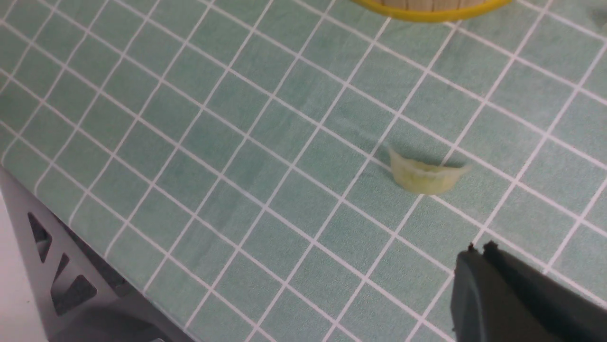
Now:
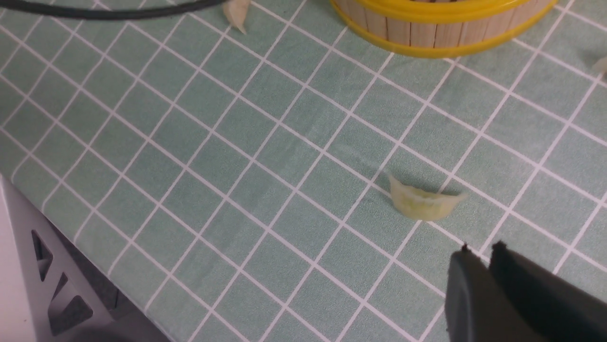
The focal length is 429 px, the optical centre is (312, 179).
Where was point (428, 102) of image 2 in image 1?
[429, 70]
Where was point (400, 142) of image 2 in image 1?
[400, 113]
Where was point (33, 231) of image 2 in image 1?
[29, 213]
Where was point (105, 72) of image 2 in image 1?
[90, 49]
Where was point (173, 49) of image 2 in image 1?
[158, 22]
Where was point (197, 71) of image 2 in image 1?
[184, 44]
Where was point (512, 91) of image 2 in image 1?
[517, 55]
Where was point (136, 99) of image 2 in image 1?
[124, 76]
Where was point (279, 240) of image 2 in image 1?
[277, 217]
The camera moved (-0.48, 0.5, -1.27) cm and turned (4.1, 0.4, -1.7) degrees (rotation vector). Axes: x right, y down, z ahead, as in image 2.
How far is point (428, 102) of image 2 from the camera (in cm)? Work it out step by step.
Match in image 1: (429, 70)
Lens distortion: small
Without the rotation = (429, 70) rotated by (-4.1, -0.4, 1.7) degrees = (427, 106)
Shift in y = 106 - 102 = 4 px, too small to triangulate
Depth ≈ 35.0 cm
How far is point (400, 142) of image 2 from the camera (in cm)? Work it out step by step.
Match in image 1: (400, 113)
Lens distortion: small
Without the rotation = (400, 113) rotated by (-4.1, -0.4, 1.7) degrees = (398, 147)
Shift in y = 147 - 142 = 5 px, too small to triangulate
Depth ≈ 34.8 cm
